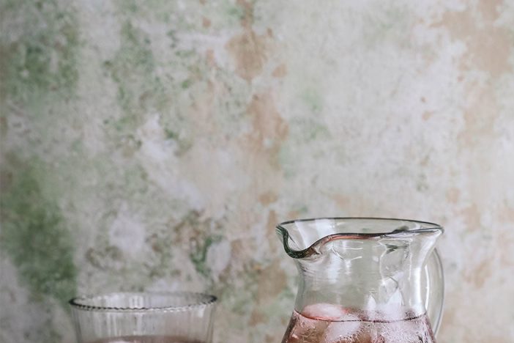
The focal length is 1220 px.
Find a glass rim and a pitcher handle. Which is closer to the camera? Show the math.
Glass rim: pixel (351, 234), depth ≈ 67.9 cm
Pitcher handle: pixel (433, 289), depth ≈ 77.1 cm
Compare the depths: 67.9 < 77.1
Answer: glass rim
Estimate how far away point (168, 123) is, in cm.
86.0
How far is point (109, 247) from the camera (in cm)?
87.4
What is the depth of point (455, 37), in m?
0.853
